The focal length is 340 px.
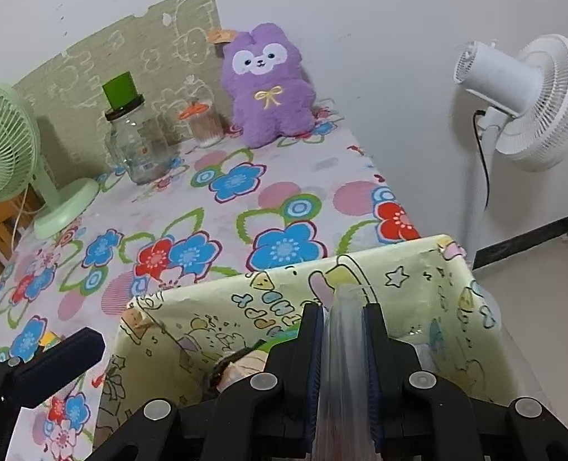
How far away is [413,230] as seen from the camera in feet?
1.022

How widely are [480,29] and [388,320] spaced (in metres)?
0.696

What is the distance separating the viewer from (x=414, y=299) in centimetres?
18.7

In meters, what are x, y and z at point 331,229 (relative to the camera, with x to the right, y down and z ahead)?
(0.047, -0.001, 0.343)

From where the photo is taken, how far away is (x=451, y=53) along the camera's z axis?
23.28 inches

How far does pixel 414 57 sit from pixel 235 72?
36.4cm

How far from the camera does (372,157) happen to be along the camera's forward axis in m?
0.734

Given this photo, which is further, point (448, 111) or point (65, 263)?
point (448, 111)

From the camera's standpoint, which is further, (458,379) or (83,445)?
(83,445)

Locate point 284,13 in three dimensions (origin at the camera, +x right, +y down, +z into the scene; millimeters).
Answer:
(-13, -390, 533)

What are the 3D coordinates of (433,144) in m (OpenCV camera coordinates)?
(0.341, -0.203, 0.725)

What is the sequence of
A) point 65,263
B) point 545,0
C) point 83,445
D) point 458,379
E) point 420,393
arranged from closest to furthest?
point 420,393, point 458,379, point 83,445, point 65,263, point 545,0

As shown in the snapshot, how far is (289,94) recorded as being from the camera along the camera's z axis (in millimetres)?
503

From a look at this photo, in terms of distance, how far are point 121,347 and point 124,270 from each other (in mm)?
243

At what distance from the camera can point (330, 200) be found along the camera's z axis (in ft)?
1.240

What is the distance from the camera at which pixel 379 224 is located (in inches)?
12.93

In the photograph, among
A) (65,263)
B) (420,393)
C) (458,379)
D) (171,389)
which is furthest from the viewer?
(65,263)

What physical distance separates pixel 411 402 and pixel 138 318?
0.555 ft

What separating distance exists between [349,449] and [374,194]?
317mm

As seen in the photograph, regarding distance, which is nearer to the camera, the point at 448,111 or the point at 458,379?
the point at 458,379

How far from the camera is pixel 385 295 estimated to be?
0.183 metres

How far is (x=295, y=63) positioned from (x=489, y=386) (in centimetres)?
53.1

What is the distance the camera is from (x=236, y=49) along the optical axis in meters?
0.521
